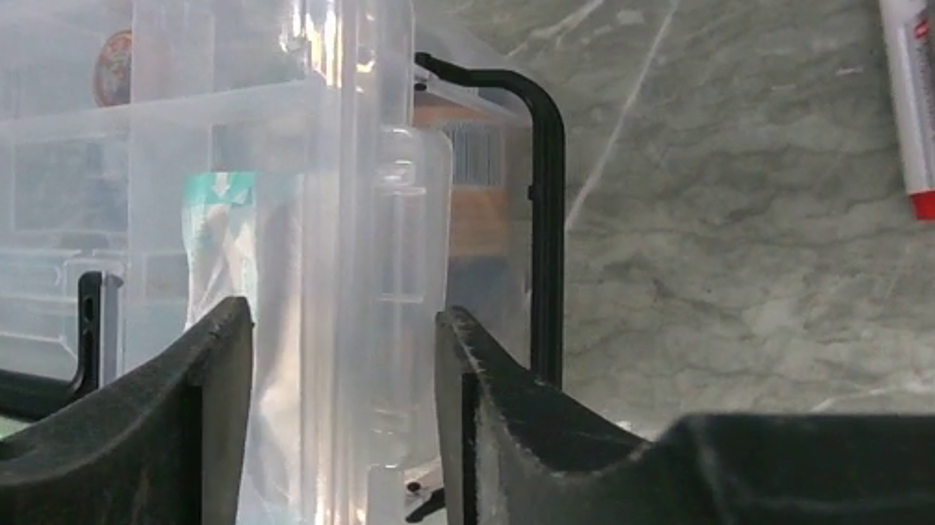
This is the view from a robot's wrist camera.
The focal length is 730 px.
<question>How much space is there between your fingertips and the handle seen at (19,396)? Roughly is fine.</question>
<answer>103mm</answer>
